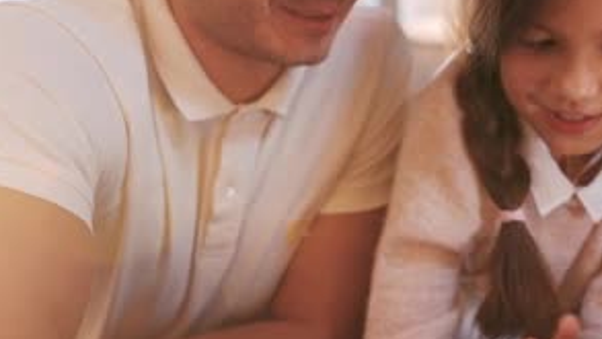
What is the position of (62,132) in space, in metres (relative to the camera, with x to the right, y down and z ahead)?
(-0.18, -0.03, 0.75)

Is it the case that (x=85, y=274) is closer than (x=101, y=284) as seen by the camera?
Yes

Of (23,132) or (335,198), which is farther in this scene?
(335,198)

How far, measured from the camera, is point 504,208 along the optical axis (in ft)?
2.96

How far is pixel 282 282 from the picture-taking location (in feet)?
3.34

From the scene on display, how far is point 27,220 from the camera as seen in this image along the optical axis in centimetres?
70

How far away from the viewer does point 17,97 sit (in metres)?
0.75

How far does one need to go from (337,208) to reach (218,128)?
6.3 inches

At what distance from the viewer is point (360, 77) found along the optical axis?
1.01 metres

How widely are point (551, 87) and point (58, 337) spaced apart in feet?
1.50

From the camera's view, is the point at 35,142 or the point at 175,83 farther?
the point at 175,83

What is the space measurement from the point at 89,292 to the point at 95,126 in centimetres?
16

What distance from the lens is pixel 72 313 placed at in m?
0.77

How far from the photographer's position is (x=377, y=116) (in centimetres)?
102

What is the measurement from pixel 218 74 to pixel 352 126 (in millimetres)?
152

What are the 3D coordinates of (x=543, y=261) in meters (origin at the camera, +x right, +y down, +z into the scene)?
(0.23, 0.09, 0.93)

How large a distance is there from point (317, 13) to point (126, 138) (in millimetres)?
199

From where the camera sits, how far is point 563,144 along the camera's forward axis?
90 cm

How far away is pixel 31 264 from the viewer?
677 millimetres

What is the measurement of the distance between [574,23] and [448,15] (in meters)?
0.22

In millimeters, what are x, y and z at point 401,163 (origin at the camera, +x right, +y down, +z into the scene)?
(96, -6, 934)
